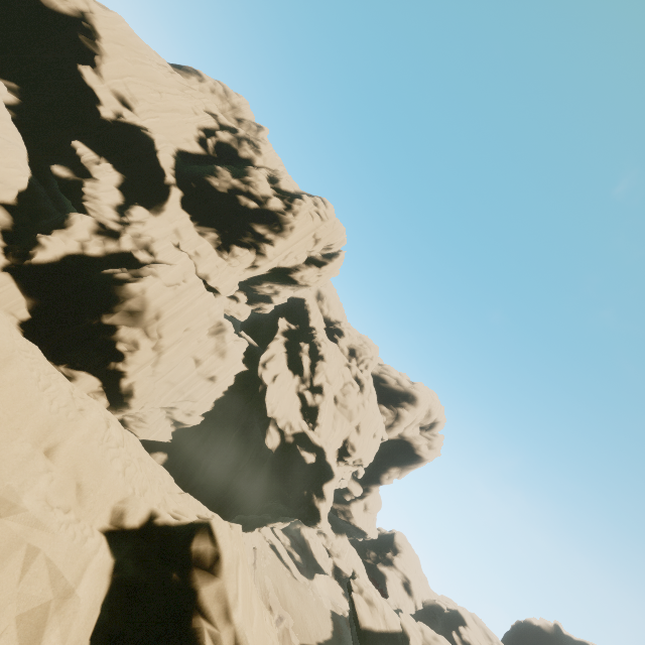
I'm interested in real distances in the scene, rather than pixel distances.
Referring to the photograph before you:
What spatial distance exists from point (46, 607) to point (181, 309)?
27.1 metres

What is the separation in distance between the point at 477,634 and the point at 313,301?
2583 inches

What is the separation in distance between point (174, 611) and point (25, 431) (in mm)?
4159

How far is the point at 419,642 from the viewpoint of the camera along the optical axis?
30703 millimetres

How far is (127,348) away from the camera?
28328mm

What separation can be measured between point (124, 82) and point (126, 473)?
42.0 metres

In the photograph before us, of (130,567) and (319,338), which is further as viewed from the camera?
(319,338)

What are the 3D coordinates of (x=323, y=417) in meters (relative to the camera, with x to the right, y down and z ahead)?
(0.07, 13.14, 44.50)

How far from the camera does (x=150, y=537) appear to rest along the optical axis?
667cm

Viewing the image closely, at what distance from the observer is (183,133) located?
1526 inches

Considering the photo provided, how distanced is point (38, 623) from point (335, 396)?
4615cm

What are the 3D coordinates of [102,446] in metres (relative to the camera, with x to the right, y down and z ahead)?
(-4.82, 2.72, 7.05)

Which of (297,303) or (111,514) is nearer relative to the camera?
(111,514)

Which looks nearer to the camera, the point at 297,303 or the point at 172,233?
the point at 172,233

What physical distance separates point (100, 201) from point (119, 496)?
3037cm

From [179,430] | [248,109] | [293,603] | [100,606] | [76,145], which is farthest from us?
[293,603]

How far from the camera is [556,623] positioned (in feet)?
216

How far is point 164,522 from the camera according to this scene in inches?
270

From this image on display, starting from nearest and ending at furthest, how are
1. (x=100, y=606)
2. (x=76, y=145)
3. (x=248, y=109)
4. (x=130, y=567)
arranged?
(x=100, y=606) < (x=130, y=567) < (x=76, y=145) < (x=248, y=109)

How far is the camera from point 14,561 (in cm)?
469

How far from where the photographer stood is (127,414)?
3186 cm

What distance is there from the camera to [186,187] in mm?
33969

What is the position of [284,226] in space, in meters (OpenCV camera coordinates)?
(-4.33, -11.02, 36.94)
